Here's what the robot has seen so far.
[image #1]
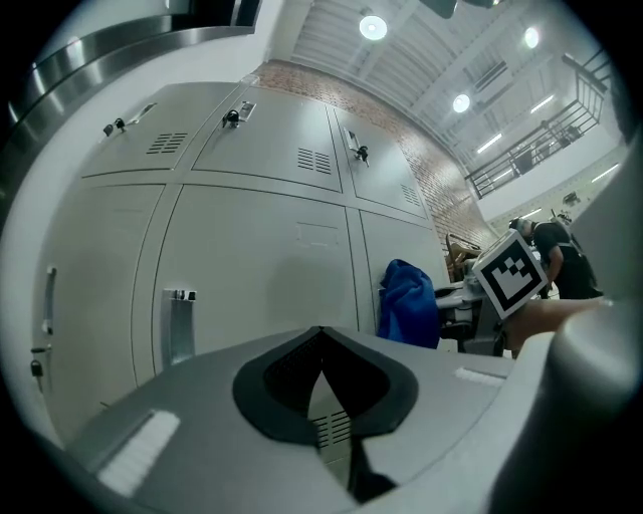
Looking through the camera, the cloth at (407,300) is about 18 centimetres away.
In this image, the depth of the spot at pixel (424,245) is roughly 33 centimetres.
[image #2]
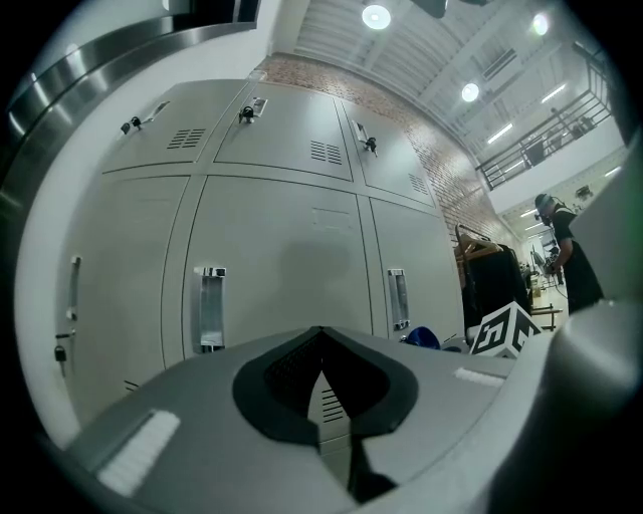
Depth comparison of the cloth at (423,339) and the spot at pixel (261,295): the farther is the cloth at (423,339).
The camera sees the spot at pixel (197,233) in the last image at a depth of 17 centimetres.
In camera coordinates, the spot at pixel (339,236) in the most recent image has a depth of 24 centimetres.
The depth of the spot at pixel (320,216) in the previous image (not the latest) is 23 centimetres.
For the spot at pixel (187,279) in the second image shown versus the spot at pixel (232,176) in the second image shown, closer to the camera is the spot at pixel (187,279) in the second image shown.
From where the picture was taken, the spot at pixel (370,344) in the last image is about 8 centimetres away.
